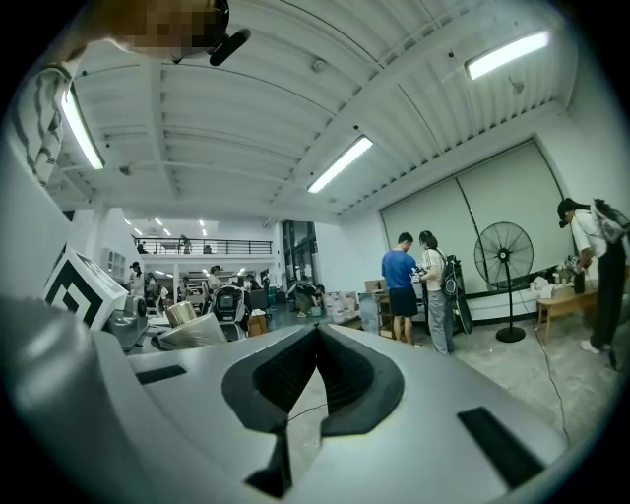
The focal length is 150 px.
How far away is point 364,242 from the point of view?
11.007 ft

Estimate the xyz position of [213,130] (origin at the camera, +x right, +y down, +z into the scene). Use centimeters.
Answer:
(-113.9, -132.6, 116.3)

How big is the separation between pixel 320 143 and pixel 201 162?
1613 millimetres

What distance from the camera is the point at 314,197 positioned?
9.724ft

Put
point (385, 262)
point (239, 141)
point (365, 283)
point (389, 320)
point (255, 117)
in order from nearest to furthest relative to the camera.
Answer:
1. point (255, 117)
2. point (239, 141)
3. point (385, 262)
4. point (389, 320)
5. point (365, 283)

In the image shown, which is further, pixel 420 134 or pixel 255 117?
pixel 420 134

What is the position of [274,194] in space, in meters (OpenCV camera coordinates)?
(-0.802, -1.065, 2.645)

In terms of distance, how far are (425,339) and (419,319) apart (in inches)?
25.30

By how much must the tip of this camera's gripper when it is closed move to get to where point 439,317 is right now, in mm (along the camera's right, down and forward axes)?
(1341, 673, 1154)

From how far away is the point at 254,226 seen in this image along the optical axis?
18.496ft

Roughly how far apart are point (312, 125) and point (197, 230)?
5898 mm

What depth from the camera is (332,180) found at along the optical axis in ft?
8.20

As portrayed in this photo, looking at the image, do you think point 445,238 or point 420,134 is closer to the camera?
point 420,134

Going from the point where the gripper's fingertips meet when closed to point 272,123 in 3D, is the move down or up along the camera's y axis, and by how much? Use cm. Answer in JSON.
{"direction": "up", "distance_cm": 144.8}

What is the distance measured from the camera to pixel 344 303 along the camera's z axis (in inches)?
126.79

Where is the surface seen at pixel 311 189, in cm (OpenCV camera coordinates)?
(-7.7, -92.0, 213.0)

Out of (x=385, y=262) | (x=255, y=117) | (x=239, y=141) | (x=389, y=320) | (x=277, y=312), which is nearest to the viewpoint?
(x=255, y=117)

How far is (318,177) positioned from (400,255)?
4.998 feet

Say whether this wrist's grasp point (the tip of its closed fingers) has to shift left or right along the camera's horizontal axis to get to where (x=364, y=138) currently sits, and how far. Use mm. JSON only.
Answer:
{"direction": "right", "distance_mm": 511}

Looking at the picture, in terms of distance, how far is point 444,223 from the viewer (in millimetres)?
2132

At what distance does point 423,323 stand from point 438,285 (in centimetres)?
144.0

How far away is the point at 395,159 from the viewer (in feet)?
6.71

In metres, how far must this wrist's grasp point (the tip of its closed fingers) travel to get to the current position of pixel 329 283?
4.37

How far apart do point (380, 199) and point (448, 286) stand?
2299mm

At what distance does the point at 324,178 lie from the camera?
1919 mm

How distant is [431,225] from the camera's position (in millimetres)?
2325

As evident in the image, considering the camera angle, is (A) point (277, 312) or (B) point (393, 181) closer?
(B) point (393, 181)
